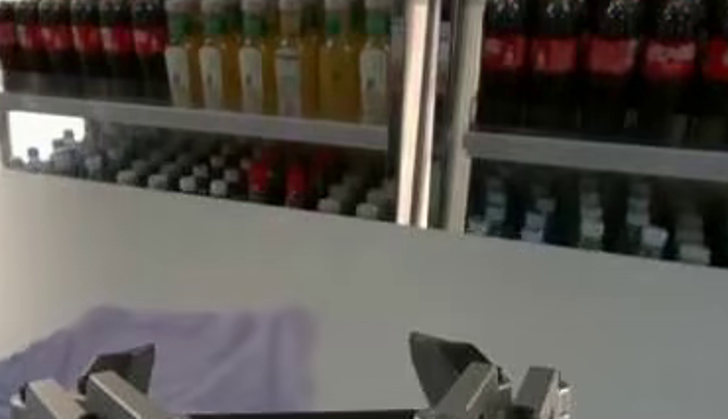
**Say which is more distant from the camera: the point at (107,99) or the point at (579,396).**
The point at (107,99).

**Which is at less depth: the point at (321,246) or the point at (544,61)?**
The point at (321,246).

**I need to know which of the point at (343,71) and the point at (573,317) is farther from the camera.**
The point at (343,71).

